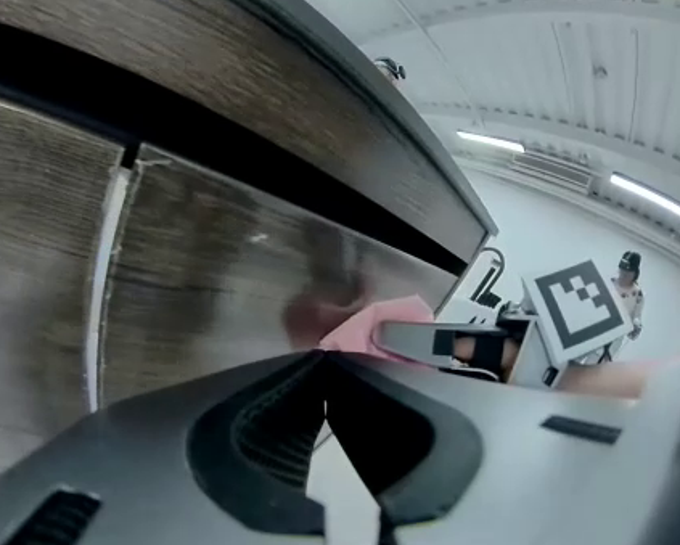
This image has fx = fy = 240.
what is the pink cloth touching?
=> it's up against the shiny front of the wooden furniture.
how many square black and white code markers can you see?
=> there is one.
What's the camera-distance offset of point (x=463, y=34) beyond the cloth at (x=365, y=327)? Reply in plain English.
=> I'd say 59.8 inches.
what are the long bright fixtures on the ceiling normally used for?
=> they're used to light up the room.
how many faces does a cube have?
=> six faces
